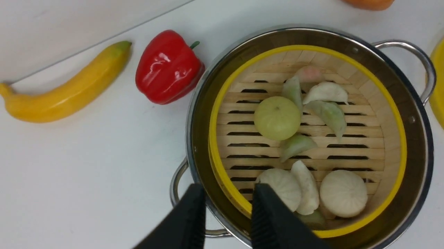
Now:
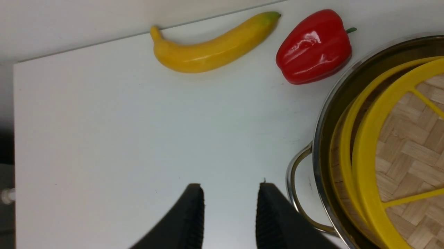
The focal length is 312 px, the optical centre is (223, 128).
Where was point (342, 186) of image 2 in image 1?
[223, 188]
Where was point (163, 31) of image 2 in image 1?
[13, 86]
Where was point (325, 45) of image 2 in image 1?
[174, 63]
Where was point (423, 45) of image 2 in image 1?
[256, 44]
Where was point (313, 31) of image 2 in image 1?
[161, 53]
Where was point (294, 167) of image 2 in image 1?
[175, 184]
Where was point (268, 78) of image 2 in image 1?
[138, 105]
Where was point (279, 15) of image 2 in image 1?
[130, 43]
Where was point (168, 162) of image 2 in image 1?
[55, 220]
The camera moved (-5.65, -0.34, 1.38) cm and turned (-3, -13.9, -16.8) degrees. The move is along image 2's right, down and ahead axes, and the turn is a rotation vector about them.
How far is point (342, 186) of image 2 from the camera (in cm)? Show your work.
Match in image 1: (223, 188)
Lens distortion: small
Corrected for the turn = (223, 188) rotated by (3, 13.9, 16.8) degrees = (283, 181)
Shift in x = 283 − 342 = -59 px
Pixels from centre = 283 − 223 = 60 px
Depth = (focal length × move right − pixels from centre × move ahead) ÷ shift = (312 × (-5.65) − 60 × 1.38) ÷ (-59) = (-1762.8 − 82.8) ÷ (-59) = -1845.6 ÷ (-59) = 31.3 cm
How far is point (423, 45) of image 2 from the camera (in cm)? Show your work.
Match in image 1: (256, 44)
Lens distortion: small
Corrected for the turn = (256, 44) rotated by (3, 13.9, 16.8) degrees = (364, 46)
Shift in x = 364 − 423 = -59 px
Pixels from centre = 364 − 223 = 141 px
Depth = (focal length × move right − pixels from centre × move ahead) ÷ shift = (312 × (-5.65) − 141 × 1.38) ÷ (-59) = (-1762.8 − 194.58) ÷ (-59) = -1957.38 ÷ (-59) = 33.2 cm
